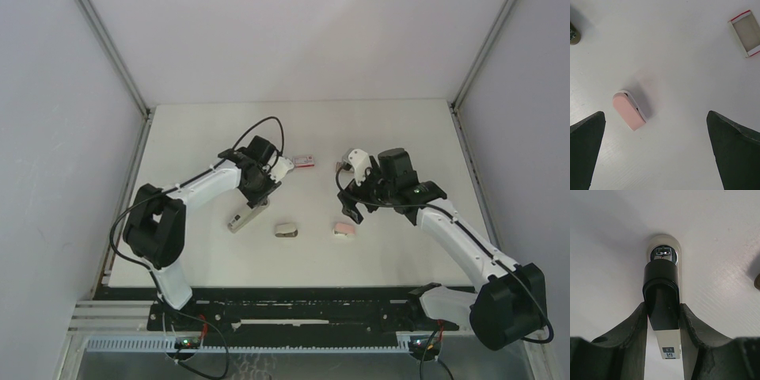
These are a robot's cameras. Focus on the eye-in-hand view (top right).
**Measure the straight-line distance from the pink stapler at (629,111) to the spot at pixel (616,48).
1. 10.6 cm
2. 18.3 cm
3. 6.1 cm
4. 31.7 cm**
1

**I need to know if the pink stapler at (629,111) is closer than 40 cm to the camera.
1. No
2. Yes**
2

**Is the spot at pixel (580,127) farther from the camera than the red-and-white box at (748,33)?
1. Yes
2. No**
2

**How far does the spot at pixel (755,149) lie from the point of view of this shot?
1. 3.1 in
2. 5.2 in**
1

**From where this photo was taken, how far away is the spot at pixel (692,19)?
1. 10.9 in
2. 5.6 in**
1

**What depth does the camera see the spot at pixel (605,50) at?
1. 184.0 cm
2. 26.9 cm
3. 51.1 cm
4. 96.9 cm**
2

